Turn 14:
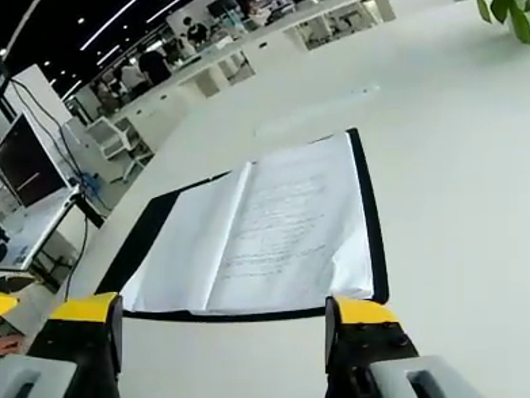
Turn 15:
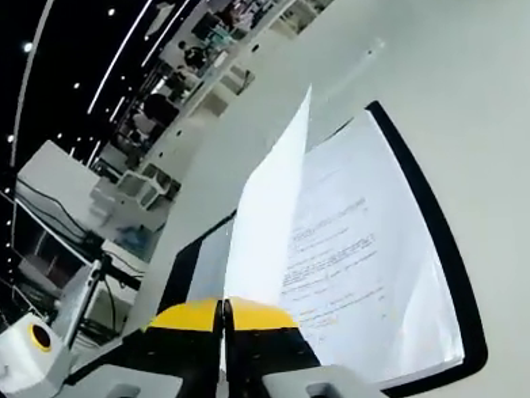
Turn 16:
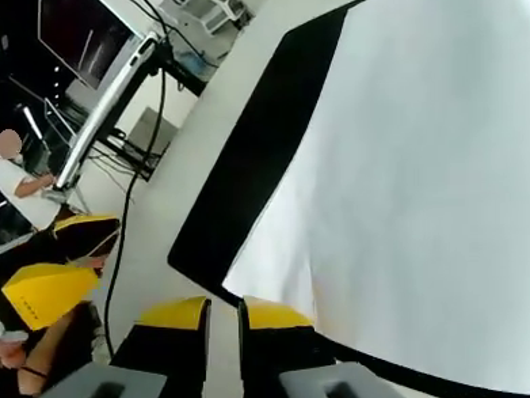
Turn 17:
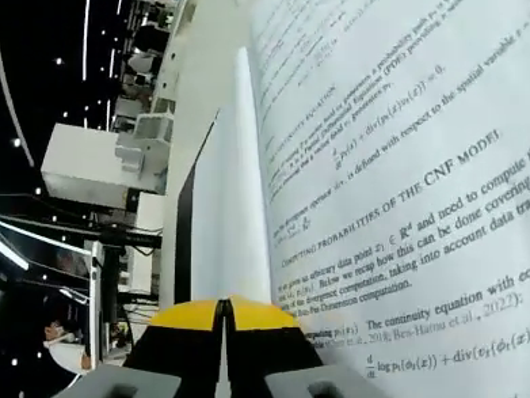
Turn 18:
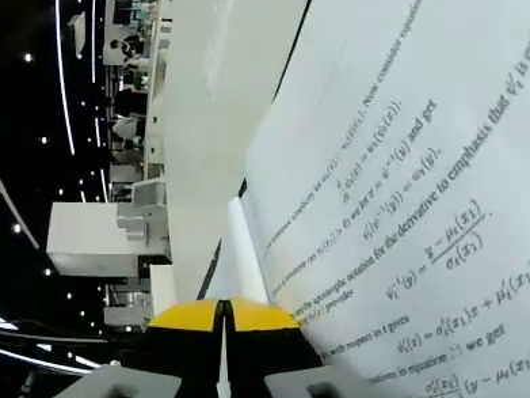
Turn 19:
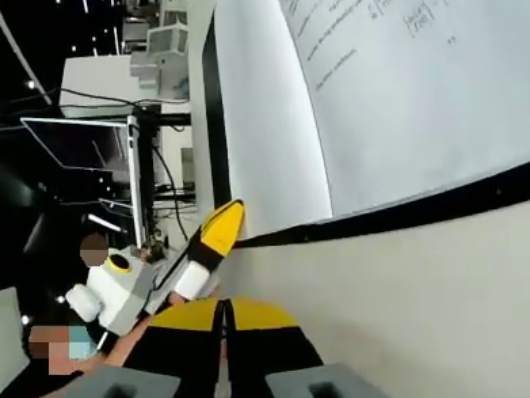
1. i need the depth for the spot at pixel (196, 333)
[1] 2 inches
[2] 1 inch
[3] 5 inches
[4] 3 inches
4
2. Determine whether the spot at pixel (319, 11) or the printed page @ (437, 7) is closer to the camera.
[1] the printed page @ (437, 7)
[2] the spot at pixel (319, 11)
1
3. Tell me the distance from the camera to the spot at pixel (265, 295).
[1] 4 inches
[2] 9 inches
2
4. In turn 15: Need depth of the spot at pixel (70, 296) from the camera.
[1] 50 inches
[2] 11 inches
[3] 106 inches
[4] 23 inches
4
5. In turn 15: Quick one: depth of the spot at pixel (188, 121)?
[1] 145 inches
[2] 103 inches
2
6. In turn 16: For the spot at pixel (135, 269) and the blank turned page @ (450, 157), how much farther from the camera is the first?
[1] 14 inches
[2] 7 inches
2
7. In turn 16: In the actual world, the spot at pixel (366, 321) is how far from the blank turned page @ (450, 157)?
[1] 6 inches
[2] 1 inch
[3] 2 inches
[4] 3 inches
4
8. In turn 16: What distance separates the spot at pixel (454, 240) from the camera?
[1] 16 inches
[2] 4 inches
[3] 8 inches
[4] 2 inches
2
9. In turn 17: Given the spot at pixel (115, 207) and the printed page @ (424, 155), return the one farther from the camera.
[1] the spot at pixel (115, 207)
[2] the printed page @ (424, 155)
1
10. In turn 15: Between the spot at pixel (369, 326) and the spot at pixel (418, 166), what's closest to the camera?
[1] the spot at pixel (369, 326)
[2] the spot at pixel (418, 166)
1
